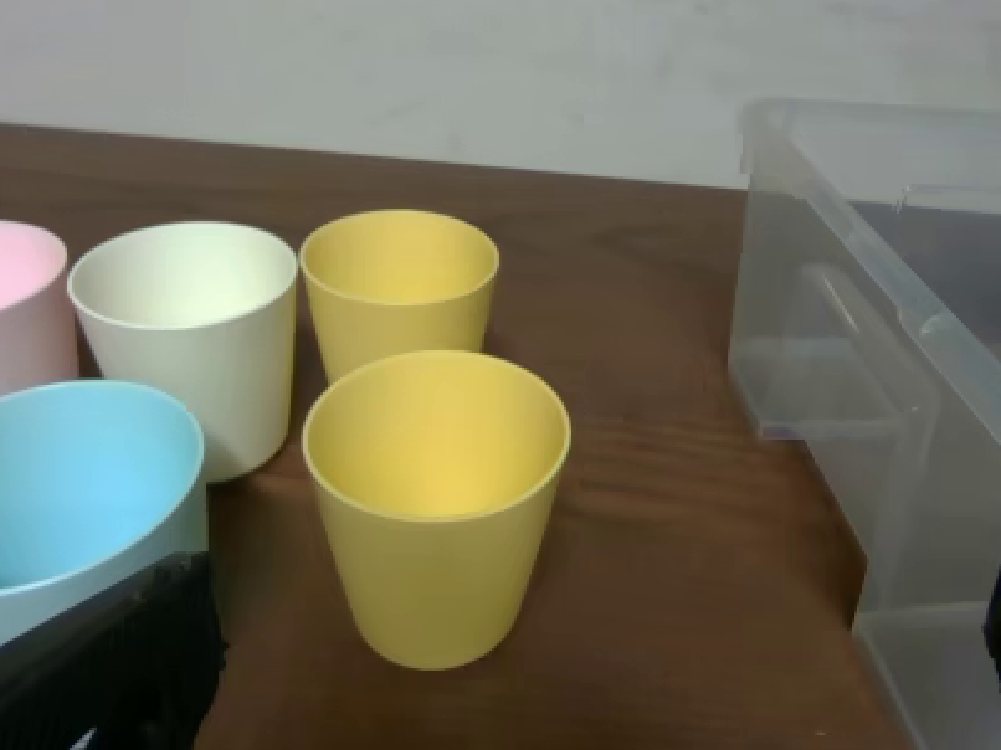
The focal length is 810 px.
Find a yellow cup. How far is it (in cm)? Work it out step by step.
Position in the image: (438, 430)
Opposite edges: (412, 354), (495, 645)
Span in pixels = √((495 − 412)² + (645 − 354)²) = 303 px
True span ≈ 9.9 cm
Depth = focal length × true span ÷ span in pixels = 810 × 9.9 ÷ 303 = 26.5 cm
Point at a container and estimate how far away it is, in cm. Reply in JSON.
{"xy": [940, 224], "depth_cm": 40.9}
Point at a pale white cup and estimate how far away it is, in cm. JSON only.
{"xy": [182, 289], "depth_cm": 32.5}
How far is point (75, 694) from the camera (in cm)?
7.0
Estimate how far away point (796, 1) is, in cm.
54.3
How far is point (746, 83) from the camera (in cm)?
57.1
